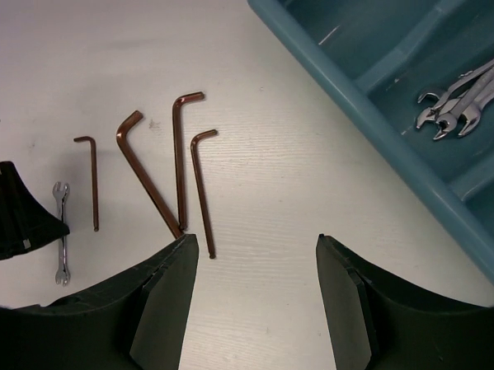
Would pushing the short hex key seen at [136, 117] away from the silver wrench seen at [61, 189] send it rightward in this image?
yes
Rejecting the object shown lower in the frame, which of the short hex key seen at [136, 117] or the silver wrench seen at [61, 189] would be chosen?
the short hex key
Would a coin placed midway between the silver wrench seen at [61, 189] and the short hex key seen at [136, 117] be on the left of the short hex key seen at [136, 117] in the photo?
yes
Sliding a ruler held flat across the picture from its bottom edge upward, which of the short hex key seen at [136, 117] or the silver wrench seen at [61, 189] does the ruler reach first?
the silver wrench
